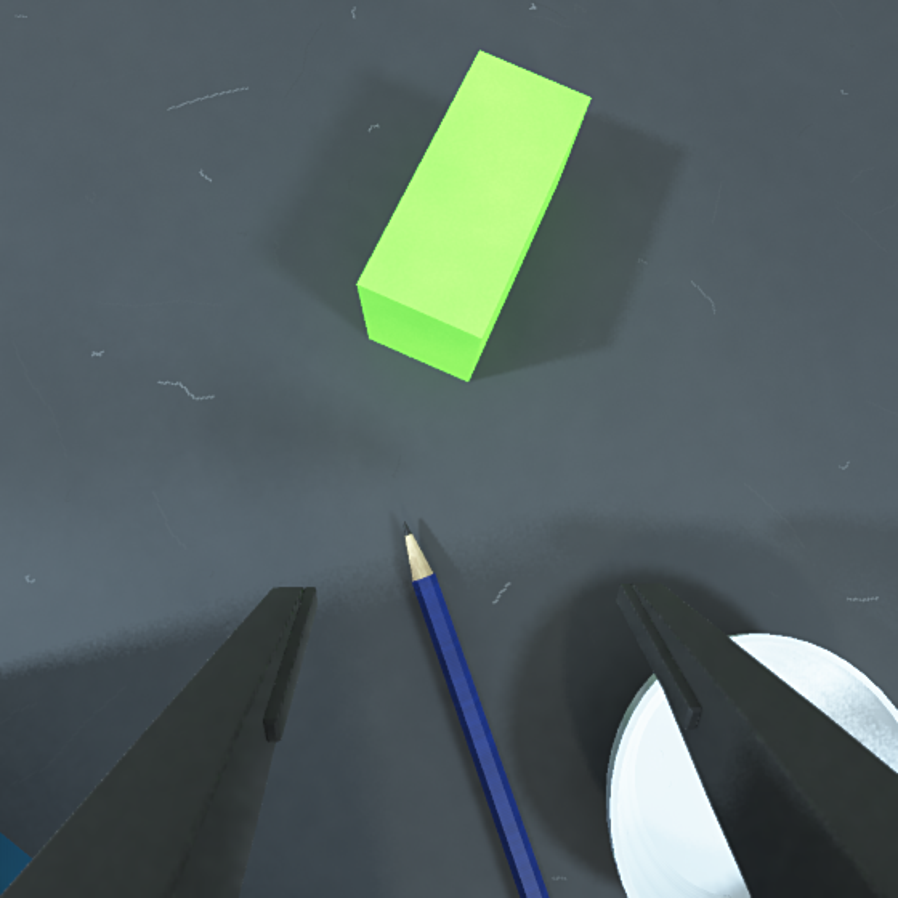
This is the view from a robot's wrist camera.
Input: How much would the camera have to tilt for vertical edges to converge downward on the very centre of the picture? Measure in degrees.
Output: About 12 deg
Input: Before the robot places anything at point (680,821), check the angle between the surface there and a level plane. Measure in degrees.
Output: About 0 deg
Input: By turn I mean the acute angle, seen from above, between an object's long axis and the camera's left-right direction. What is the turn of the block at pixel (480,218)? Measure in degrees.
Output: About 66 deg
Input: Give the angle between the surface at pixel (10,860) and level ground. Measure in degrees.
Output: About 90 deg
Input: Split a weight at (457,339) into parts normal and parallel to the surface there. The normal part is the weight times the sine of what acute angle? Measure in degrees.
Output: About 0 deg
